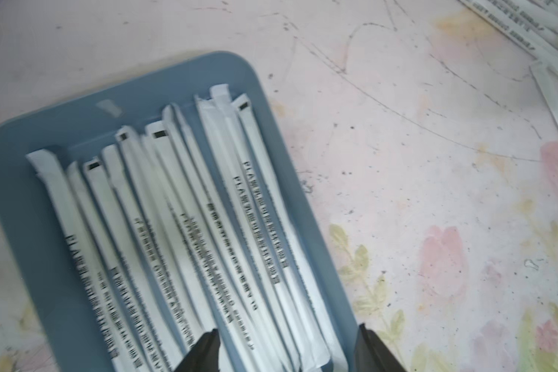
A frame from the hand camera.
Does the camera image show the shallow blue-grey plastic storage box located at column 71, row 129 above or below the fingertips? In the camera image, the shallow blue-grey plastic storage box located at column 71, row 129 is above the fingertips.
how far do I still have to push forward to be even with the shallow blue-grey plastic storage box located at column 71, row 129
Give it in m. Something like 0.120 m.
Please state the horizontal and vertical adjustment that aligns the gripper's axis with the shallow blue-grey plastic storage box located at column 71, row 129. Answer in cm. It's 15.6 cm to the left and 5.3 cm up in the gripper's frame.
